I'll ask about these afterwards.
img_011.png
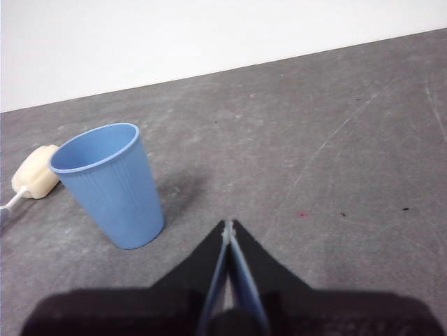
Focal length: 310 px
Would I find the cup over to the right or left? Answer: Left.
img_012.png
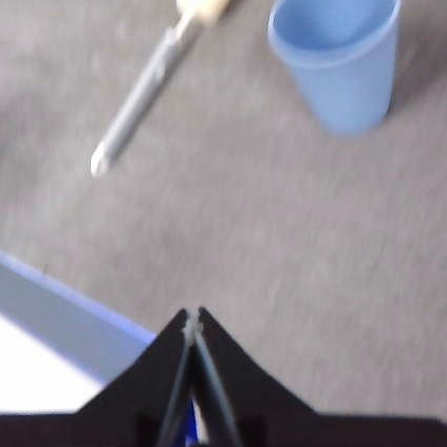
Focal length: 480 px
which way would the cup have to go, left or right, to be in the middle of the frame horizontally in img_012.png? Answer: Left.
